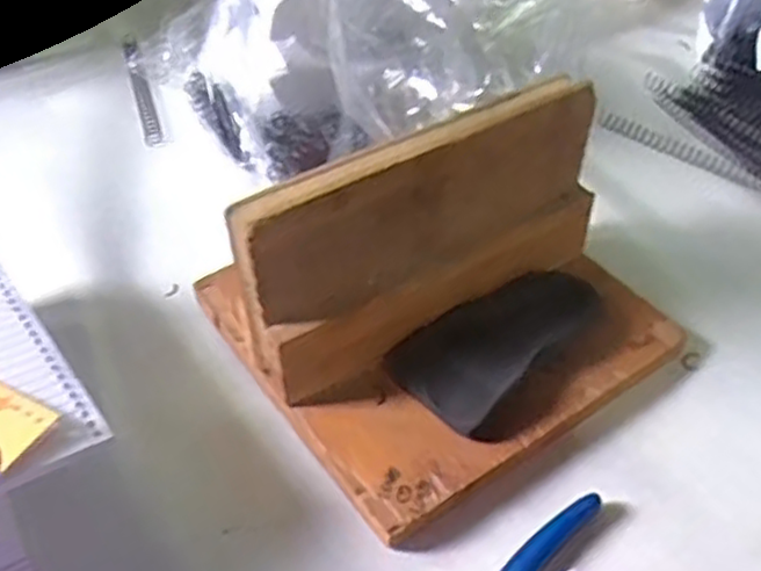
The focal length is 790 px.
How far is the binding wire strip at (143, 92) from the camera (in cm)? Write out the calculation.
Edge pixels: (132, 37), (159, 146)
Actual span ≈ 9.2 cm
Span in pixels = √((159 − 132)² + (146 − 37)²) = 112 px
Distance = focal length × actual span ÷ span in pixels = 790 × 9.2 ÷ 112 = 64.9 cm
